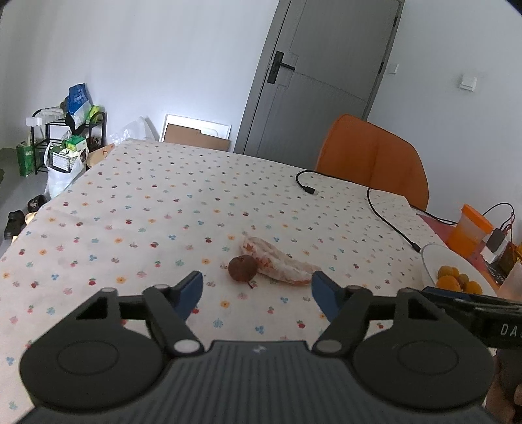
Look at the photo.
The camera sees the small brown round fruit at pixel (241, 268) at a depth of 21 cm.
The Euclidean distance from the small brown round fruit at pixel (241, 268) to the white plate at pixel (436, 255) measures 32 cm.
